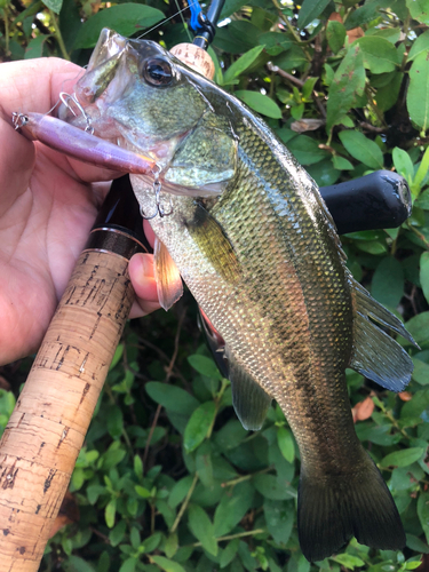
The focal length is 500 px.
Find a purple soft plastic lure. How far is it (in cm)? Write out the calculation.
Location: (80, 143)
Edges: (14, 118), (151, 169)
Apparent span = √((151 - 14)² + (169 - 118)²) = 146 px
True span ≈ 5.4 cm
Distance from the camera = focal length × true span / apparent span = 500 × 5.4 / 146 = 18.5 cm
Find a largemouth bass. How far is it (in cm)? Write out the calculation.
Location: (257, 273)
Edges: (106, 31), (399, 548)
Apparent span = √((399 - 106)² + (548 - 31)²) = 594 px
True span ≈ 26.4 cm
Distance from the camera = focal length × true span / apparent span = 500 × 26.4 / 594 = 22.2 cm
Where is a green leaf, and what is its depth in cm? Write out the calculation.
Location: (117, 22)
Edges: (78, 34), (159, 10)
Apparent span = √((159 - 78)² + (34 - 10)²) = 84 px
True span ≈ 5.0 cm
Distance from the camera = focal length × true span / apparent span = 500 × 5.0 / 84 = 29.8 cm
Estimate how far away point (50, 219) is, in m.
0.284
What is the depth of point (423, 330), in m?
0.323
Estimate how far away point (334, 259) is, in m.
0.223
